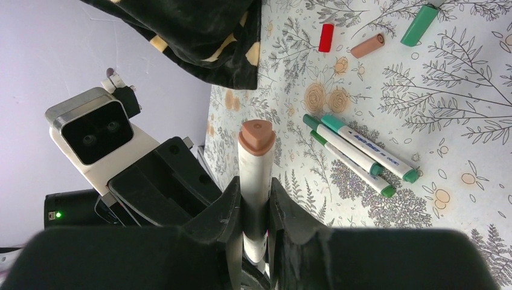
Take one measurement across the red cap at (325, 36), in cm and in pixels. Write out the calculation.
Actual span ≈ 3.0 cm
Edge pixels: (323, 51), (328, 24)
Span in pixels = √((328 − 323)² + (51 − 24)²) = 27 px
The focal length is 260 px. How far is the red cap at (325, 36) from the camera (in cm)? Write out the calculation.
Distance from the camera = focal length × actual span / span in pixels = 260 × 3.0 / 27 = 28.9 cm
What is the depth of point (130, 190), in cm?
17.5
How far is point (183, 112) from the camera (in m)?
0.73
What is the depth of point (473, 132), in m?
0.19
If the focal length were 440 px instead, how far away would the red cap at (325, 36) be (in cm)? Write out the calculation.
Distance from the camera = focal length × actual span / span in pixels = 440 × 3.0 / 27 = 48.9 cm
